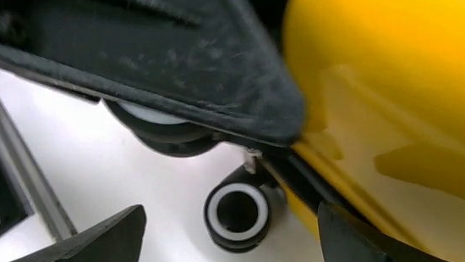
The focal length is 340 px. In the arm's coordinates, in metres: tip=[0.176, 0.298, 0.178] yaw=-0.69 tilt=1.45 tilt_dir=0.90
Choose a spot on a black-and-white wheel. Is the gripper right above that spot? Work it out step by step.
Black-and-white wheel: pixel (237, 214)
Going straight down, the gripper lands at: (230, 211)
Gap right in the image ≈ -0.021 m (measured parallel to the ground, though from here the point appears right of the landing spot)
Gap up in the image ≈ 0.065 m
Image right, in the arm's axes = (cos(yaw), sin(yaw)) = (cos(-0.69), sin(-0.69)) = (0.771, -0.637)
Image up, in the arm's axes = (-sin(yaw), cos(yaw)) = (0.637, 0.771)
Move = gap right × image right + gap up × image up = -0.021 × (0.771, -0.637) + 0.065 × (0.637, 0.771) = (0.025, 0.063) m
Goal = tip + move = (0.176, 0.298) + (0.025, 0.063) = (0.201, 0.361) m
Length of the move = √(0.025² + 0.063²) = 0.068 m
Lined up (within 0.02 m)? 0.068 ≥ 0.02, so no
